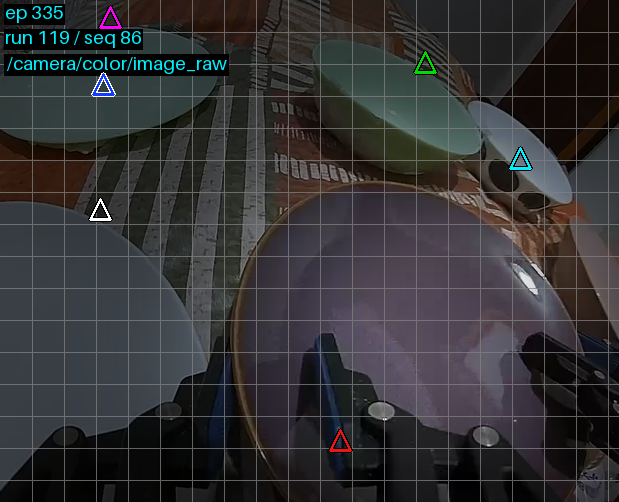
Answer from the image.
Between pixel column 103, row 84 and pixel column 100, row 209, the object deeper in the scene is pixel column 103, row 84.
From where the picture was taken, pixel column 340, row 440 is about 0.071 meters away.
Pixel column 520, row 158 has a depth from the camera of 0.344 meters.
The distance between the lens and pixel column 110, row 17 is 0.302 meters.
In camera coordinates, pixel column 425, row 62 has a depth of 0.473 meters.
